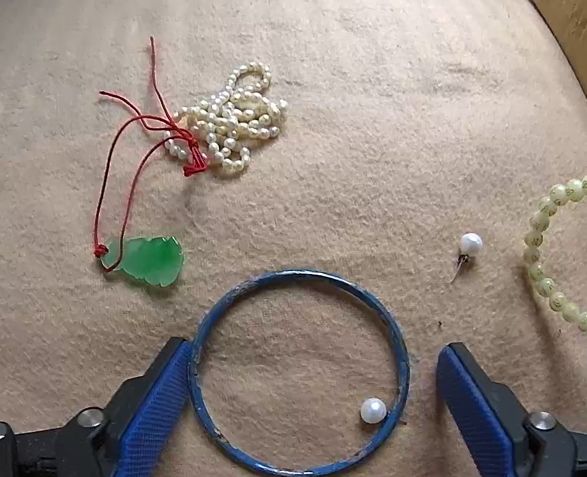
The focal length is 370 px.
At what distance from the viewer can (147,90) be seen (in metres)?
0.147

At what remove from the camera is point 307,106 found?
0.149m

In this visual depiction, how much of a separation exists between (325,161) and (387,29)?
0.096m

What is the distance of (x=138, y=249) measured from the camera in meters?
0.120

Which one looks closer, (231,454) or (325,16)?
(231,454)

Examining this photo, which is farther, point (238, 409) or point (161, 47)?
point (161, 47)

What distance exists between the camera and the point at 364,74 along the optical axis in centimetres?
15.6

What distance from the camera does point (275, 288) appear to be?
119 millimetres

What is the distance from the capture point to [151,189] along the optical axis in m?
0.130

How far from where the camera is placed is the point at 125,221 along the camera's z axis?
123 millimetres

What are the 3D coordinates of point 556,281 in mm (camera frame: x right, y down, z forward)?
(110, 17, 121)

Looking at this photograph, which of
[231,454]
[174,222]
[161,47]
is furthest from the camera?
[161,47]

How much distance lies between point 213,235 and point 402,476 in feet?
0.355

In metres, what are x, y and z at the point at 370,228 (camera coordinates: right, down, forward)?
(0.028, -0.004, 0.129)

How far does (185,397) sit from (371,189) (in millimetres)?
100

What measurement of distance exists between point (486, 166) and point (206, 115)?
0.119m

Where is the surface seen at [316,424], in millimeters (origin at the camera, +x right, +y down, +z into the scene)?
(7, 59, 104)

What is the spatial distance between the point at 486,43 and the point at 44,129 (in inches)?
9.56

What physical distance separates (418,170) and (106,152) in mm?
129

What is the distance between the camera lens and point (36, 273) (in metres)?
0.114

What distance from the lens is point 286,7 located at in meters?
0.175

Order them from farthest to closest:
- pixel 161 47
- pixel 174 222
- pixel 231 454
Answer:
pixel 161 47 → pixel 174 222 → pixel 231 454
